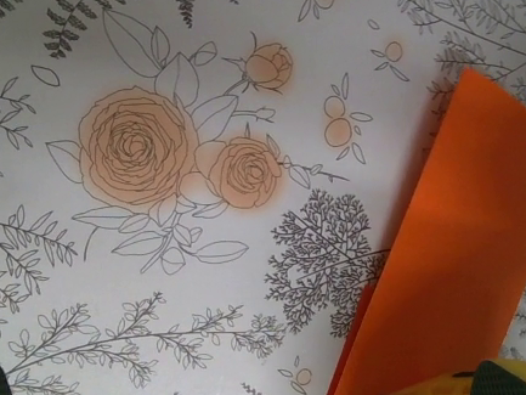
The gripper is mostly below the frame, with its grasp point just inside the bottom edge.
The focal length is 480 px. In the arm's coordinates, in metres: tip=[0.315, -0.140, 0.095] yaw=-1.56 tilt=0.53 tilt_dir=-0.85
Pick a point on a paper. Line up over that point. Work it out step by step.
Paper: at (469, 248)
Going straight down, the gripper lands at: (144, 286)
Offset right in the image: about 0.151 m
Offset up in the image: about 0.000 m
Image right, in the arm's axes = (cos(yaw), sin(yaw)) = (cos(-1.56), sin(-1.56)) = (0.011, -1.000)
Image up, in the arm's axes = (-sin(yaw), cos(yaw)) = (1.000, 0.011)
Move = offset right * image right + offset up * image up = 0.151 * (0.011, -1.000) + 0.000 * (1.000, 0.011) = (0.002, -0.151) m
Target = tip + move = (0.315, -0.140) + (0.002, -0.151) = (0.317, -0.291) m
Distance to move = sqrt(0.002^2 + (-0.151)^2) = 0.151 m
Lined up before the move (within 0.02 m)? 0.151 >= 0.02, so no
